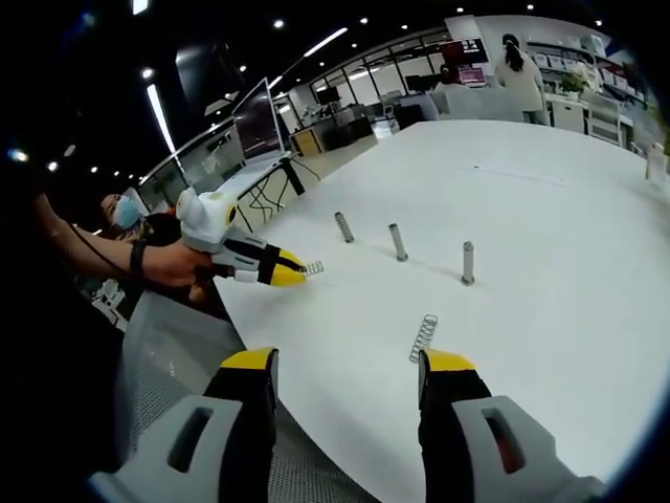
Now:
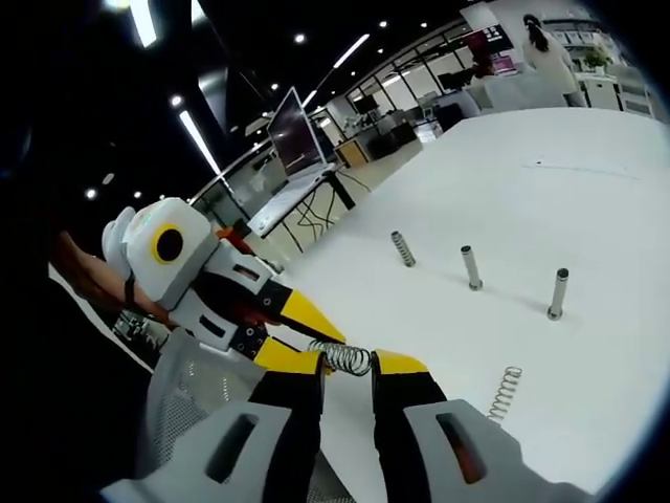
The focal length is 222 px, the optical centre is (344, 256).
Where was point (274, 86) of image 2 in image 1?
[243, 68]
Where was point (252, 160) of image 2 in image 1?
[207, 141]
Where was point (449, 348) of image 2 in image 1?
[378, 303]
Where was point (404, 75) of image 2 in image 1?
[372, 72]
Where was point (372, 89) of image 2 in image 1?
[337, 81]
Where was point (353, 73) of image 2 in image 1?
[322, 64]
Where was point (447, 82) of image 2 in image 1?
[413, 83]
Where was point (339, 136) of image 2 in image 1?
[296, 124]
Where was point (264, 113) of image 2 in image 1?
[227, 94]
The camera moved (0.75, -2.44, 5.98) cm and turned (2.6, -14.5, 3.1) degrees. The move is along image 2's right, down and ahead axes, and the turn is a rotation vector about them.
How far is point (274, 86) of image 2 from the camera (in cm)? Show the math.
Same point in image 1: (243, 68)
Lens distortion: too large to triangulate
Depth ≈ 372.8 cm
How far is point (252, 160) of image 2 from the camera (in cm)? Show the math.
Same point in image 1: (207, 141)
Lens distortion: too large to triangulate
Depth ≈ 503.0 cm
